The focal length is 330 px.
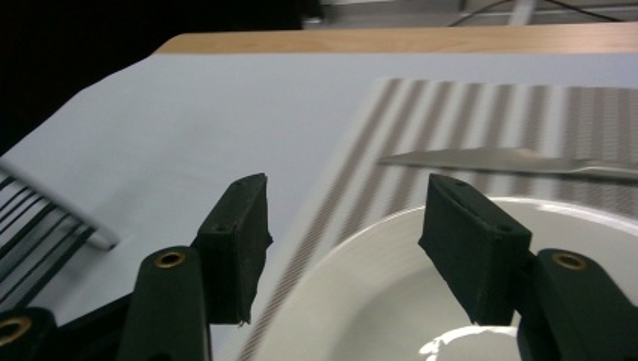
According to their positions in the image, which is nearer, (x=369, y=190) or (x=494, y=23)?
(x=369, y=190)

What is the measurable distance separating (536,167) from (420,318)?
0.401 feet

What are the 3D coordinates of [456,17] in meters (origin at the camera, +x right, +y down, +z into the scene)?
(0.641, -0.755, 1.508)

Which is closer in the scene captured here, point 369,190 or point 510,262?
point 510,262

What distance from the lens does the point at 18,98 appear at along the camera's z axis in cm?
100.6

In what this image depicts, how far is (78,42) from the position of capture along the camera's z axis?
1.104 m

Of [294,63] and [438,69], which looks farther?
[294,63]

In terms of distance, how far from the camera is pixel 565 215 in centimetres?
15.4

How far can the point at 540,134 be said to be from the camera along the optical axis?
220 millimetres

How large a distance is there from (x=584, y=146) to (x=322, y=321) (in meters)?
0.195

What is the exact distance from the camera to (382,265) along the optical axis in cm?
17.0

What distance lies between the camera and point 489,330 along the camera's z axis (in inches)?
6.20

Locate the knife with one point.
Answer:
[510,161]

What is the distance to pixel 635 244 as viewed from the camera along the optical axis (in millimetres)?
138

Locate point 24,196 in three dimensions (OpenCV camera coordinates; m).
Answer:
(-0.345, 0.019, 0.382)

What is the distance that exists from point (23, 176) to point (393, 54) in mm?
468

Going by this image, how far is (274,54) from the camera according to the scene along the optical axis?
1.345 ft

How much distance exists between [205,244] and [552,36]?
380 mm
